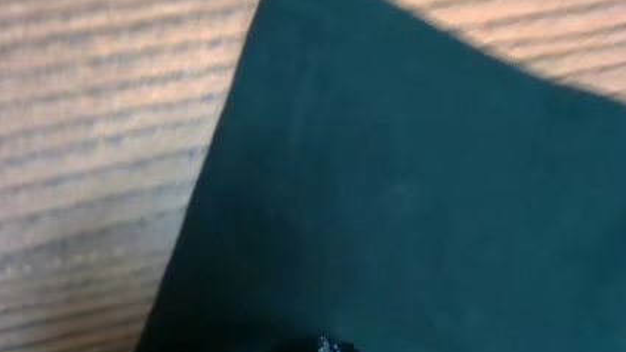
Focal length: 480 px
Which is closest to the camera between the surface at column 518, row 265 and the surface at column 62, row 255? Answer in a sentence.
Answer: Comparing the surface at column 518, row 265 and the surface at column 62, row 255, the smaller distance from the camera belongs to the surface at column 62, row 255.
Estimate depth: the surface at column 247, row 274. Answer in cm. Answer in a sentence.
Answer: The z-distance from the camera to the surface at column 247, row 274 is 11.1 centimeters.
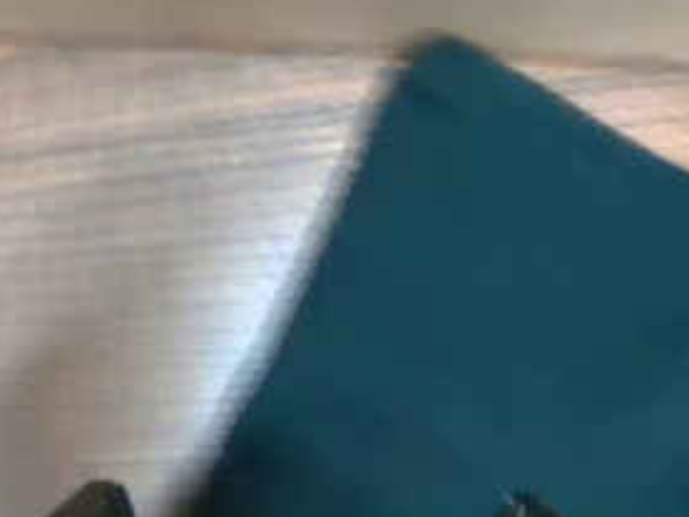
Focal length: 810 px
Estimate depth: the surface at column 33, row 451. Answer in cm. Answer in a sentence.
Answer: The z-distance from the camera to the surface at column 33, row 451 is 21.4 centimeters.
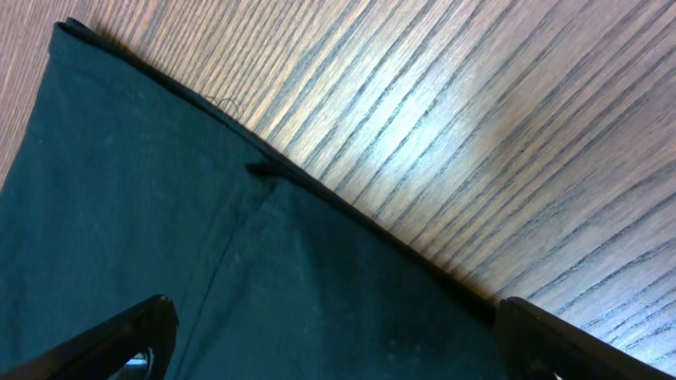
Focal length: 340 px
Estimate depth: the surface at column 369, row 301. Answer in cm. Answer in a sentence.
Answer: The z-distance from the camera to the surface at column 369, row 301 is 15.9 centimeters.
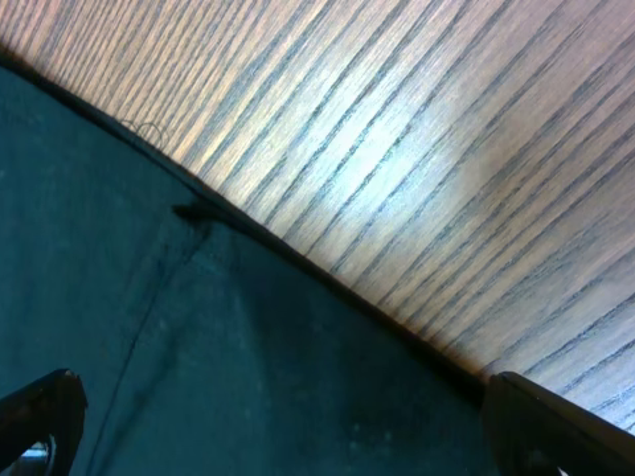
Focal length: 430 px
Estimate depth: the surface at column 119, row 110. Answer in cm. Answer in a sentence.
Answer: The z-distance from the camera to the surface at column 119, row 110 is 16.8 centimeters.
